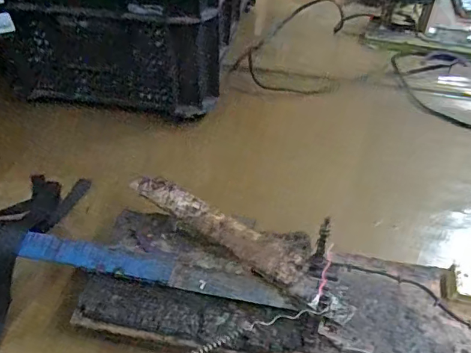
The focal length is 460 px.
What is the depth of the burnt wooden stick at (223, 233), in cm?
48.5
